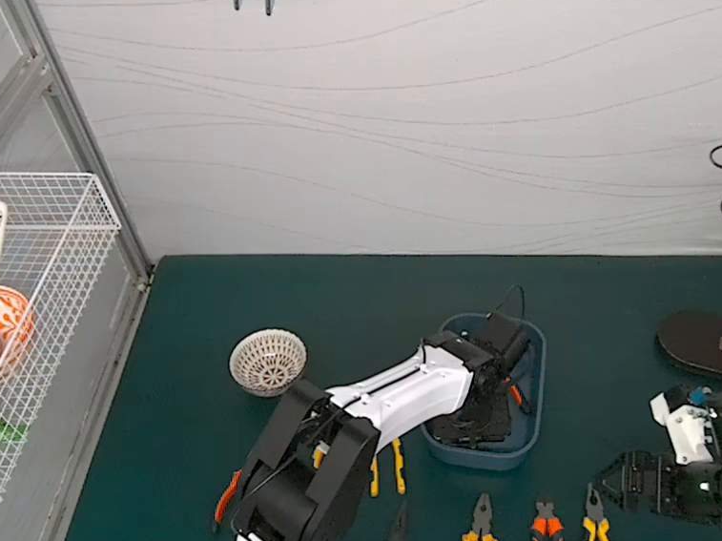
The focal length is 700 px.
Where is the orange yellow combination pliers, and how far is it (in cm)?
(482, 531), 90.9 cm
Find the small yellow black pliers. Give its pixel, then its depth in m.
(595, 525), 0.914 m
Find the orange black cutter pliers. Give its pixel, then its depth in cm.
(546, 526), 91.2 cm
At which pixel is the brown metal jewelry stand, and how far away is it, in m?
(698, 341), 1.110 m
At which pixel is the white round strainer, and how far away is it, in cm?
(269, 362), 108.2 cm
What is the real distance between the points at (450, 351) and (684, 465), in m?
0.279
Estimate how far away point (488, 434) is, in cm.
91.3
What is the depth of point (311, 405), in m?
0.593
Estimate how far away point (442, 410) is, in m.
0.728
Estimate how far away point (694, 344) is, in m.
1.110
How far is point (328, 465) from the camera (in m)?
0.574
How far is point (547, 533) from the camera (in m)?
0.910
